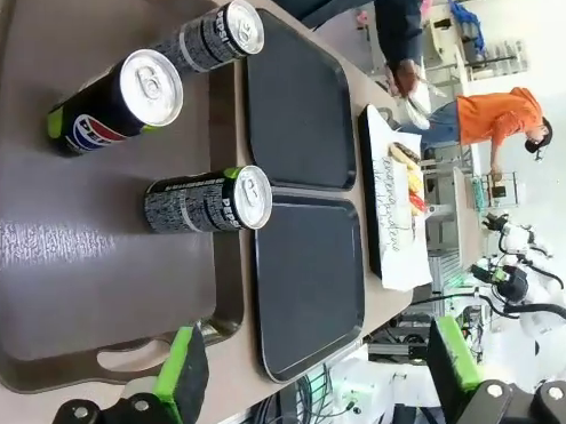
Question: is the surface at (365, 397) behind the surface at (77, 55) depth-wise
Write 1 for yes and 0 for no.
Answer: 1

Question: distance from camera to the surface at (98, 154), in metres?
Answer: 0.336

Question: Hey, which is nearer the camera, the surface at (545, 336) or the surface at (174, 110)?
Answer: surface at (174, 110)

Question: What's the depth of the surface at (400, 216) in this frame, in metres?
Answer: 0.885

